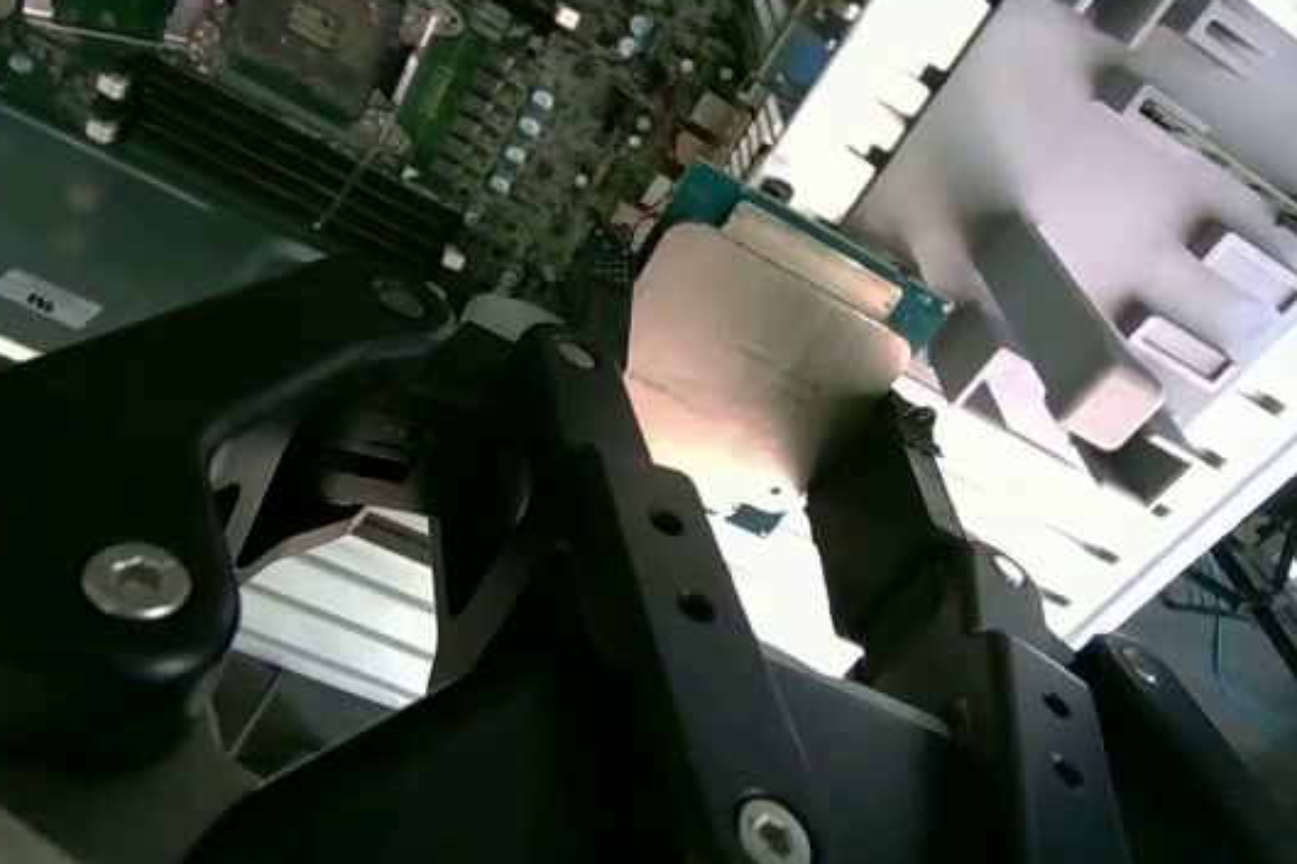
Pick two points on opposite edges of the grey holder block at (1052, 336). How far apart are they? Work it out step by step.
True span ≈ 3.1 cm
Endpoints: (1025, 358), (1092, 305)
Apparent span = √((1092 - 1025)² + (358 - 305)²) = 85 px
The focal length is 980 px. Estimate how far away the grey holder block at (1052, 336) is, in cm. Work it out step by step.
Depth = focal length · true span / apparent span = 980 · 3.1 / 85 = 35.7 cm
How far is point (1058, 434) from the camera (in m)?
0.506
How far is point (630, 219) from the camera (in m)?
0.395
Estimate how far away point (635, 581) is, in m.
0.078
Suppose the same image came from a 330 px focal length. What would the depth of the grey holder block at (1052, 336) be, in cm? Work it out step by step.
Depth = focal length · true span / apparent span = 330 · 3.1 / 85 = 12.0 cm
